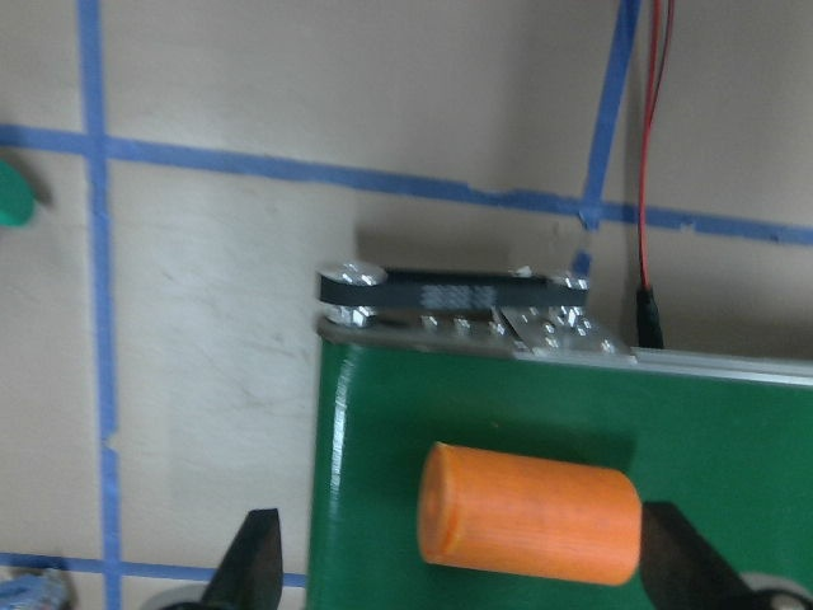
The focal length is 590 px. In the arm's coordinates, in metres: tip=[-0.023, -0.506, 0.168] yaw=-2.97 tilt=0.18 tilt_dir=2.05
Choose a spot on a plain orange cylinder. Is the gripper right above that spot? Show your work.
Plain orange cylinder: at (510, 514)
Going straight down, the gripper lands at: (424, 370)
Error right in the picture ≈ 0.033 m
Error up in the picture ≈ -0.050 m
Picture right, in the arm's axes = (cos(yaw), sin(yaw)) = (cos(-2.97), sin(-2.97)) = (-0.985, -0.171)
Picture up, in the arm's axes = (-sin(yaw), cos(yaw)) = (0.171, -0.985)
Move = error right * picture right + error up * picture up = 0.033 * (-0.985, -0.171) + (-0.050) * (0.171, -0.985) = (-0.041, 0.044) m
Target = tip + move = (-0.023, -0.506) + (-0.041, 0.044) = (-0.064, -0.462) m
Length of the move = sqrt((-0.041)^2 + 0.044^2) = 0.060 m
Lined up (within 0.02 m)? 0.060 >= 0.02, so no
